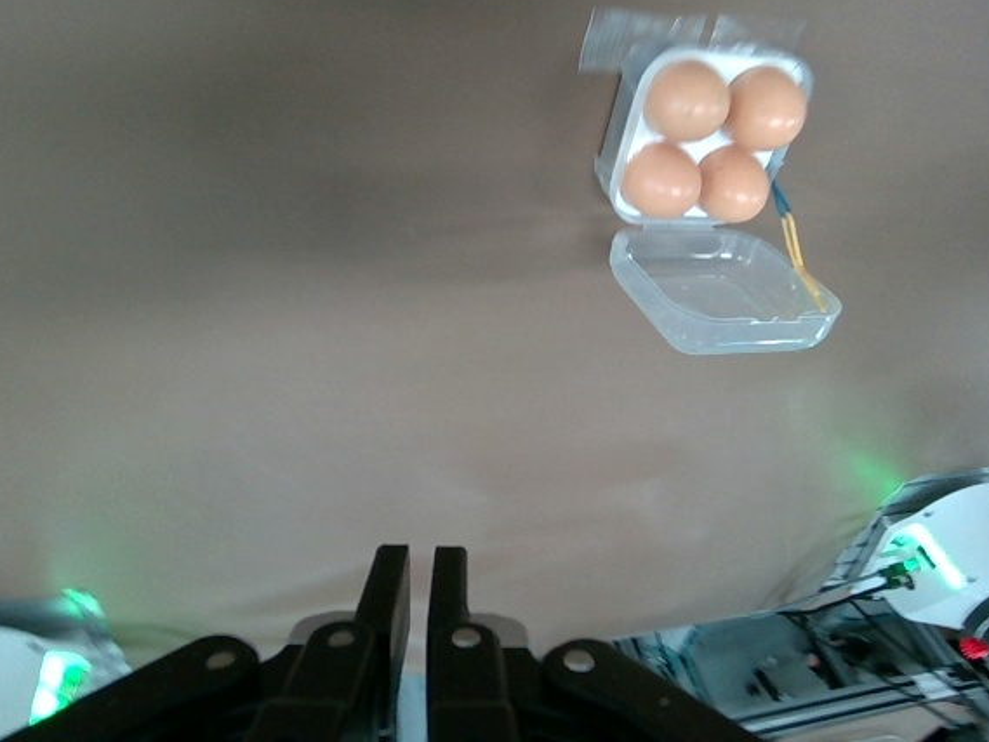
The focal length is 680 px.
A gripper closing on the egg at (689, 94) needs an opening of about 0.04 m.
